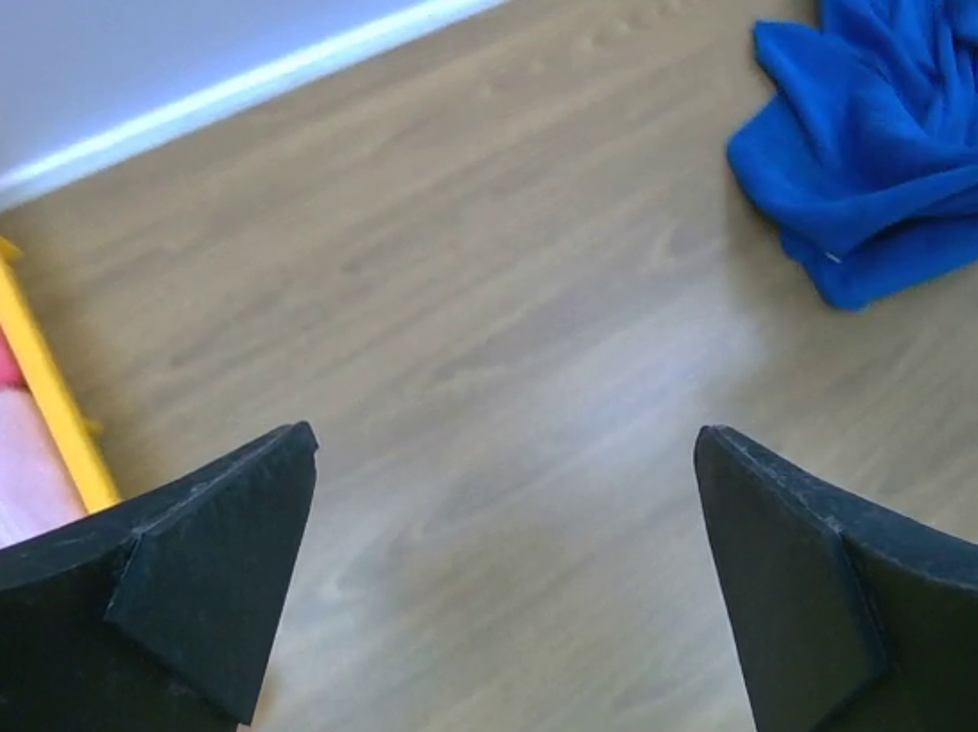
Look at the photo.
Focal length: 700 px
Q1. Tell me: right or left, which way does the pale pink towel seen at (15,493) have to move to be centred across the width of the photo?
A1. right

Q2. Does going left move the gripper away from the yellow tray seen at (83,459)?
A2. No.

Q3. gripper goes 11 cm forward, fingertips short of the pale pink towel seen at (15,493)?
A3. No.

